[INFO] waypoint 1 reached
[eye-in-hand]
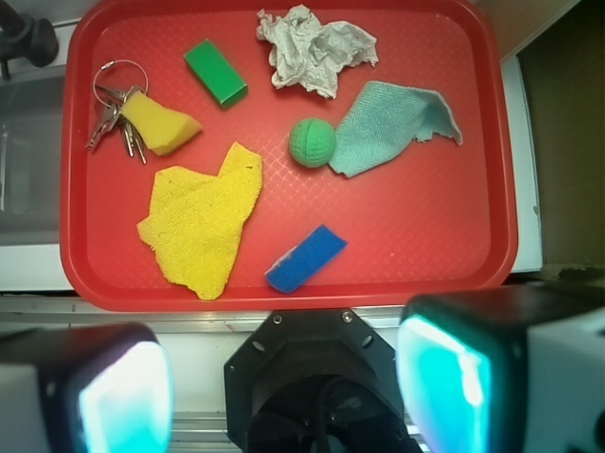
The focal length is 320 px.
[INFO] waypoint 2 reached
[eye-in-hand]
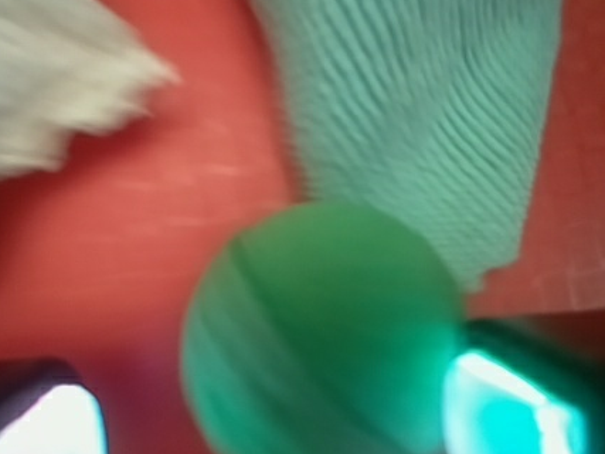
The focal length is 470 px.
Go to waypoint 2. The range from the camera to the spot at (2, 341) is 8.3 cm.
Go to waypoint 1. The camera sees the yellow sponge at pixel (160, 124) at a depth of 25.9 cm.
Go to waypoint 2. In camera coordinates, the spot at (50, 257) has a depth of 8.5 cm.
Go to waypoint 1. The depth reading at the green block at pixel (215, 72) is 27.8 cm.
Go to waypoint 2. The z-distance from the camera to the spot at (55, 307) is 8.5 cm.
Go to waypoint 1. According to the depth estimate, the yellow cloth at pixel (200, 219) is 26.7 cm from the camera.
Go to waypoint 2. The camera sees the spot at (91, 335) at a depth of 8.6 cm.
